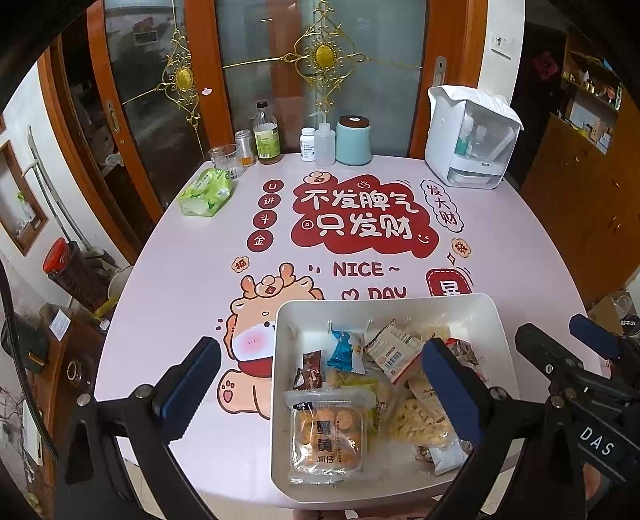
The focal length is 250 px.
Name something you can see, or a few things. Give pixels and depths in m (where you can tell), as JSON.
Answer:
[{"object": "red-lidded jar", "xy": [74, 275]}, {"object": "cartoon dragon", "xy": [256, 343], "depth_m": 0.365}]

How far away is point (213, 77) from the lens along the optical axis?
20.21 inches

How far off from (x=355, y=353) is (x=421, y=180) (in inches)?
22.13

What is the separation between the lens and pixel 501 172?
56.8cm

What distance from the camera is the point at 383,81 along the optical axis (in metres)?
0.562

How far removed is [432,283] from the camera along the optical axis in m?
0.429

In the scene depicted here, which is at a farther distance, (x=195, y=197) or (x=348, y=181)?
(x=348, y=181)

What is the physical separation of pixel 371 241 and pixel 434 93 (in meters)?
0.520

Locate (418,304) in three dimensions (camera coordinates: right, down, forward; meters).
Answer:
(0.136, 0.045, 0.313)

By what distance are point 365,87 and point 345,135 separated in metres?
0.192

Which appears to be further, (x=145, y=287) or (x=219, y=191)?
(x=219, y=191)

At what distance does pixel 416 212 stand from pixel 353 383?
0.434 metres

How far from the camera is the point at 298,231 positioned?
1.682 feet

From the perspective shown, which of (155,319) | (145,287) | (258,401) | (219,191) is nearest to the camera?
(258,401)

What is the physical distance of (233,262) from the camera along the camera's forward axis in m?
0.464

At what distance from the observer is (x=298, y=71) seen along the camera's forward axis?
541 mm

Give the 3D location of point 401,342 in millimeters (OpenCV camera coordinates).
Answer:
(112, 96, 309)

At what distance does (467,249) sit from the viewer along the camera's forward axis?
1.581 feet
